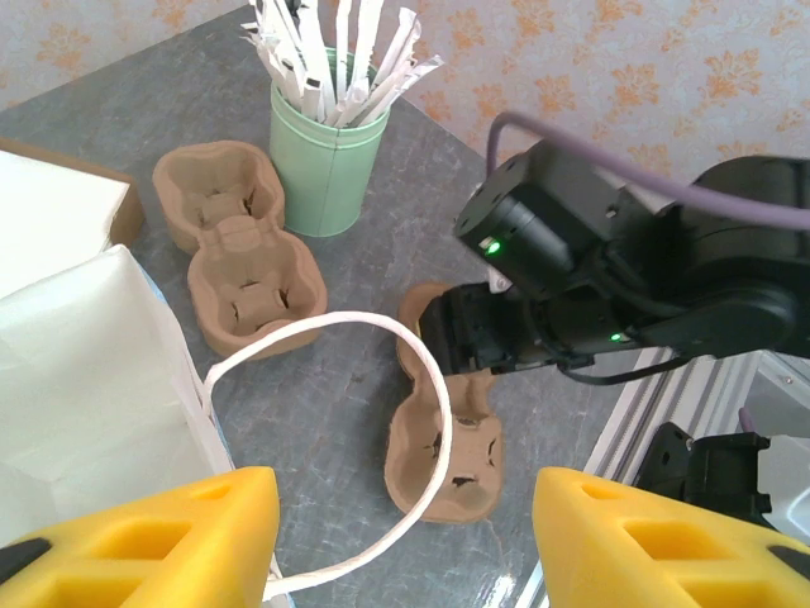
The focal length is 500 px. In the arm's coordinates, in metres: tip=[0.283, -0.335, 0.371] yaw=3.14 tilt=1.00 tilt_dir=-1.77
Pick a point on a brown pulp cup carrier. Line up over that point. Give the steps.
Brown pulp cup carrier: pixel (255, 278)
Going straight down, the gripper lands at: (280, 566)
Gap right in the image ≈ -0.051 m
Gap up in the image ≈ 0.234 m
Image right, in the arm's axes = (cos(yaw), sin(yaw)) = (cos(3.14), sin(3.14)) = (-1.000, 0.002)
Image up, in the arm's axes = (-sin(yaw), cos(yaw)) = (-0.002, -1.000)
Move = gap right * image right + gap up * image up = -0.051 * (-1.000, 0.002) + 0.234 * (-0.002, -1.000) = (0.051, -0.234) m
New position = tip + move = (0.283, -0.335) + (0.051, -0.234) = (0.334, -0.569) m
Length of the move = sqrt(0.051^2 + (-0.234)^2) = 0.239 m
Lined up to begin with (within 0.02 m)? 0.239 >= 0.02, so no
